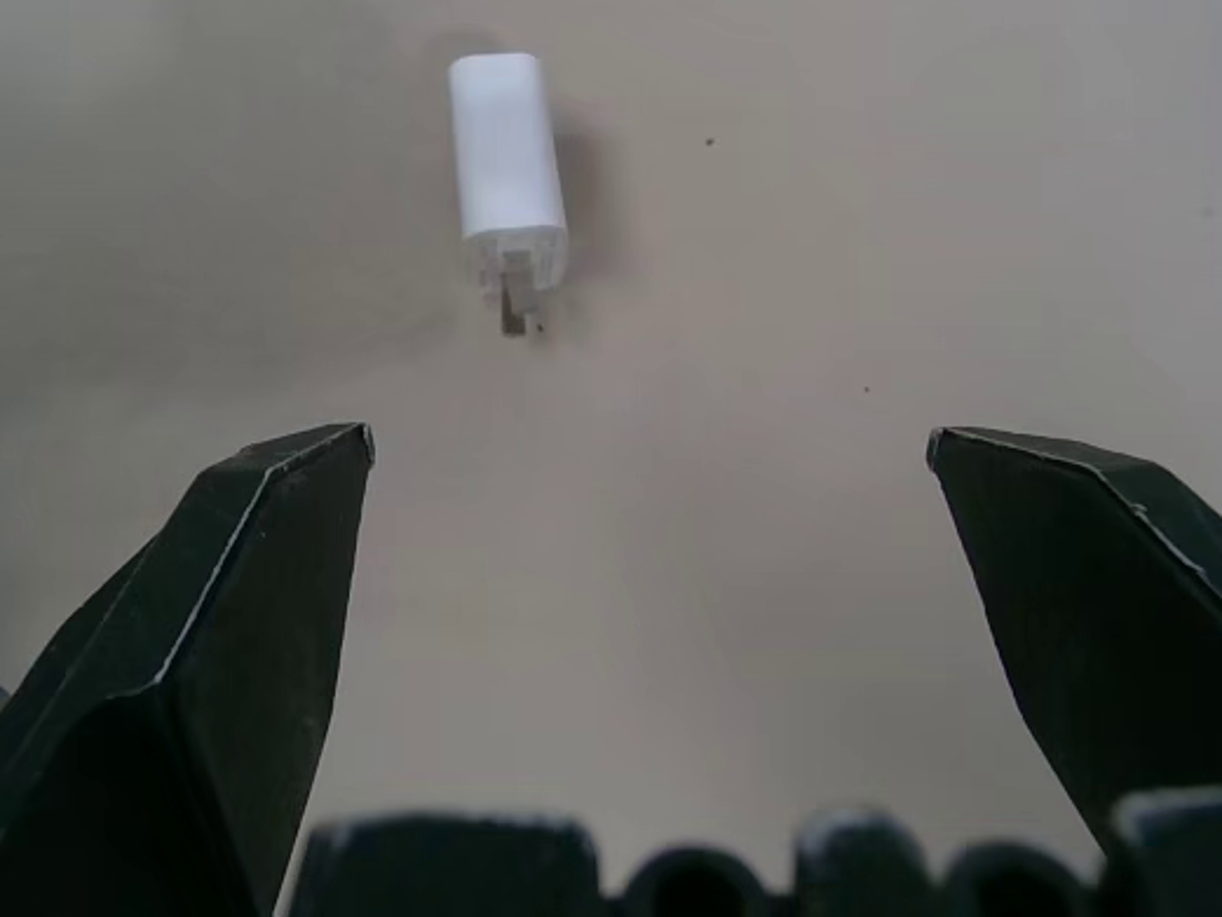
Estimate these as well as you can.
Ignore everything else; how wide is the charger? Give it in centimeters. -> 2.3 centimetres.
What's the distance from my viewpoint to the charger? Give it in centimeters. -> 21.4 centimetres.
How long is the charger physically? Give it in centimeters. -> 6.8 centimetres.
